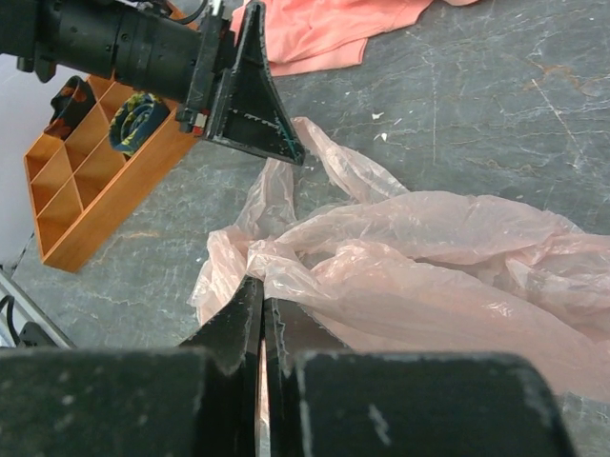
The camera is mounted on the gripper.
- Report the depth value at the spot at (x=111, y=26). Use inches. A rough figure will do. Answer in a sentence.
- Looking through the camera, the spot at (x=111, y=26) is about 10 inches away.
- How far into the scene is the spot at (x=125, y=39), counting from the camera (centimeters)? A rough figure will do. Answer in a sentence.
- The spot at (x=125, y=39) appears at a camera distance of 27 centimeters.
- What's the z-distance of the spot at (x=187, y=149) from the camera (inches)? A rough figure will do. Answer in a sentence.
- The spot at (x=187, y=149) has a depth from the camera of 20 inches.
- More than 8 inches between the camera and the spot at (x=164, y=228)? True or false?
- True.
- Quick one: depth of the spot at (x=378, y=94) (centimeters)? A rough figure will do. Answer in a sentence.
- The estimated depth of the spot at (x=378, y=94) from the camera is 39 centimeters.
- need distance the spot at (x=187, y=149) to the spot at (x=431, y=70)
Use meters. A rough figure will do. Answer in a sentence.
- The distance separating the spot at (x=187, y=149) and the spot at (x=431, y=70) is roughly 0.29 meters.
